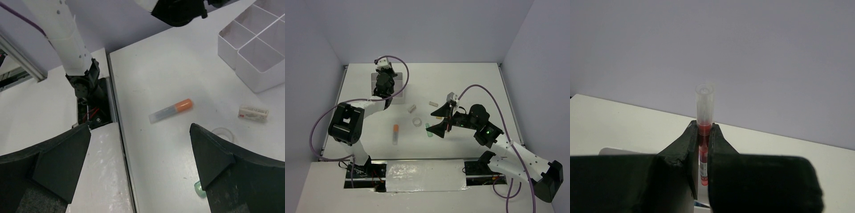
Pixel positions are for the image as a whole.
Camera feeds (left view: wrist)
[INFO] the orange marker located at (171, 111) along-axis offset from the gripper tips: 20.2 cm.
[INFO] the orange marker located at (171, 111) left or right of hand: Right.
